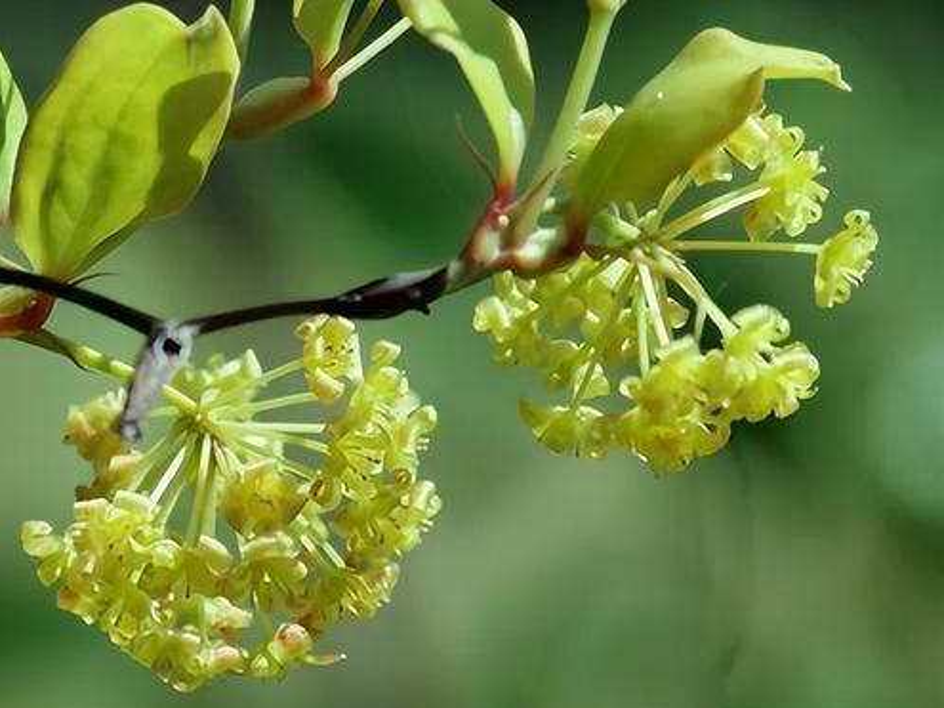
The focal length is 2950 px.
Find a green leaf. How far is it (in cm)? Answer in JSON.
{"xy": [689, 113], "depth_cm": 19.8}
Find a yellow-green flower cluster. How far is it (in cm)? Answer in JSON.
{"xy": [246, 512], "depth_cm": 21.0}
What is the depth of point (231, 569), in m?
0.210
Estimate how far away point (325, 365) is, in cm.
21.7
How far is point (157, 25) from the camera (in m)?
0.200
